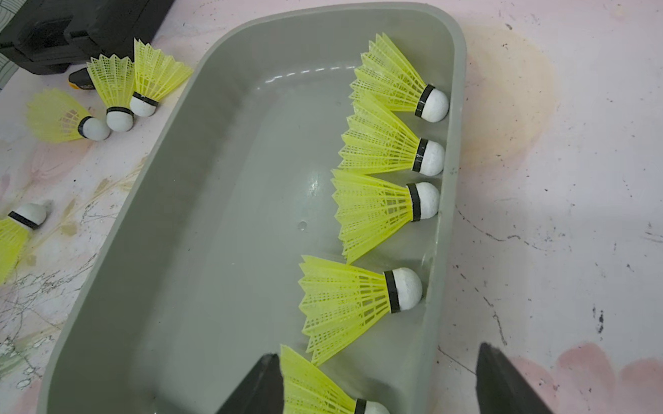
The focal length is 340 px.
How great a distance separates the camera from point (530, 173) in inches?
9.33

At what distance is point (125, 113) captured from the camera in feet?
1.442

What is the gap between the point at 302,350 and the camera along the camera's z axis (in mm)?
259

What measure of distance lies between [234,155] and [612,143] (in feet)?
1.090

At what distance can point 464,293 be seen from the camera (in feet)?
0.746

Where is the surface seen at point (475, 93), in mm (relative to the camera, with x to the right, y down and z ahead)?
(128, -94, 278)

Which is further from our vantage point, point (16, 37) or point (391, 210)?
point (16, 37)

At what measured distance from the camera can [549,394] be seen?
19.1cm

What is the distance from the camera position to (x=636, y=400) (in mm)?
174

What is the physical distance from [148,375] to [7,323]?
20.4cm

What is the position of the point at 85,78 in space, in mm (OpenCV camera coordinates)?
(-334, -168, 501)

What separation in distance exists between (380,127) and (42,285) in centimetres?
38.9

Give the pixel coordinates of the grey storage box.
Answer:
(211, 248)

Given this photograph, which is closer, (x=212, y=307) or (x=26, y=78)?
(x=212, y=307)

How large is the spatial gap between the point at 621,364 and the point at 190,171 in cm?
35.4

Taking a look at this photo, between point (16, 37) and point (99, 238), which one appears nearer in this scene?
point (99, 238)

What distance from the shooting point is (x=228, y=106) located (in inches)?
14.15

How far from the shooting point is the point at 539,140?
24.2 centimetres
